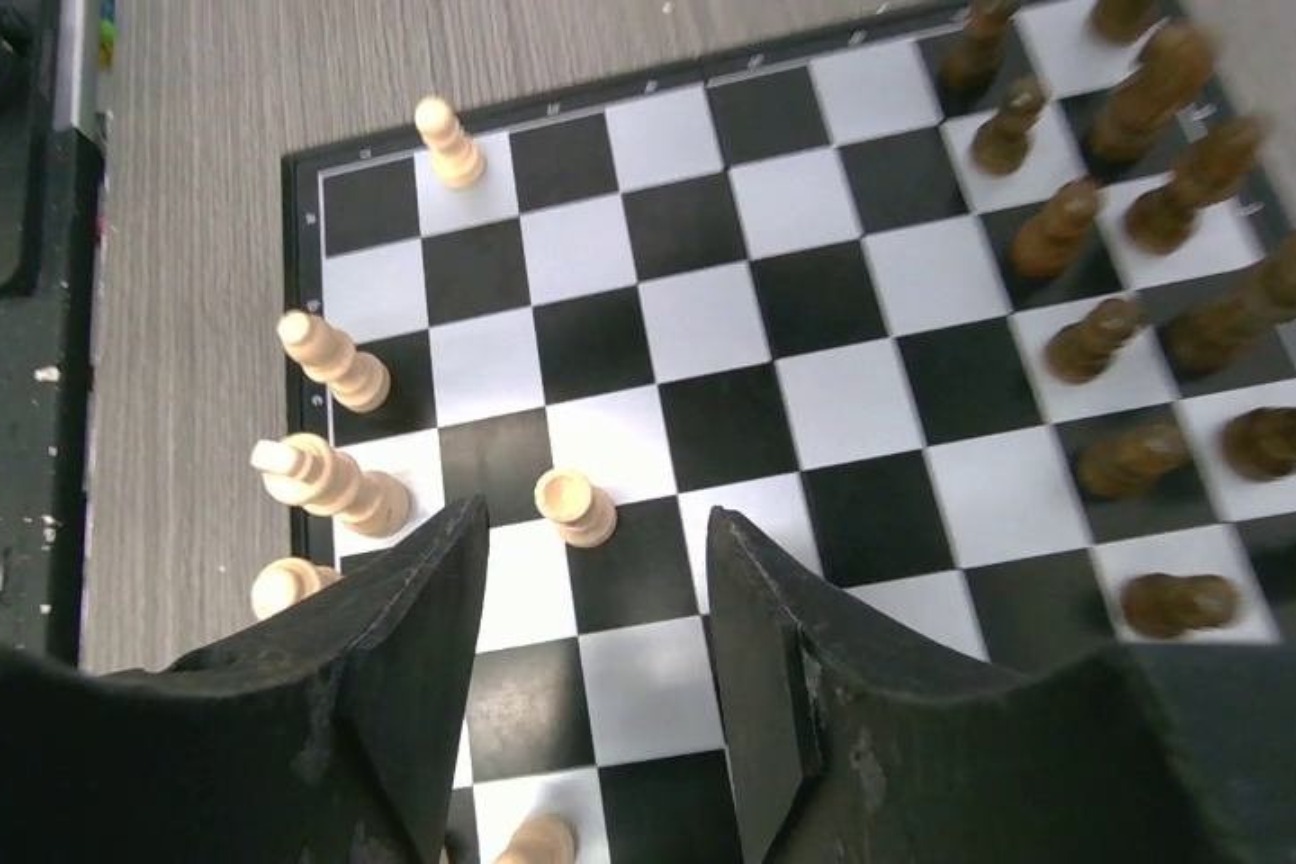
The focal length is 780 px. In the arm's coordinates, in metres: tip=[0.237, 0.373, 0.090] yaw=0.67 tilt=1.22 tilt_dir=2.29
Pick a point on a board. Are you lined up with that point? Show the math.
Board: pixel (711, 314)
Going straight down, the gripper lands at: (621, 569)
Gap right in the image ≈ 0.025 m
Gap up in the image ≈ 0.071 m
Image right, in the arm's axes = (cos(yaw), sin(yaw)) = (cos(0.67), sin(0.67)) = (0.784, 0.621)
Image up, in the arm's axes = (-sin(yaw), cos(yaw)) = (-0.621, 0.784)
Move = gap right × image right + gap up × image up = 0.025 × (0.784, 0.621) + 0.071 × (-0.621, 0.784) = (-0.024, 0.071) m
Target = tip + move = (0.237, 0.373) + (-0.024, 0.071) = (0.213, 0.444) m
Distance to move = √((-0.024)² + 0.071²) = 0.075 m
Lined up (within 0.02 m)? 0.075 ≥ 0.02, so no
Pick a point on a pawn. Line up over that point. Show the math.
Pawn: pixel (1125, 463)
Going straight down, the gripper lands at: (621, 569)
Gap right in the image ≈ 0.118 m
Gap up in the image ≈ 0.019 m
Image right, in the arm's axes = (cos(yaw), sin(yaw)) = (cos(0.67), sin(0.67)) = (0.784, 0.621)
Image up, in the arm's axes = (-sin(yaw), cos(yaw)) = (-0.621, 0.784)
Move = gap right × image right + gap up × image up = 0.118 × (0.784, 0.621) + 0.019 × (-0.621, 0.784) = (0.081, 0.088) m
Target = tip + move = (0.237, 0.373) + (0.081, 0.088) = (0.318, 0.461) m
Distance to move = √(0.081² + 0.088²) = 0.120 m
Lined up to begin with (within 0.02 m)? 0.120 ≥ 0.02, so no
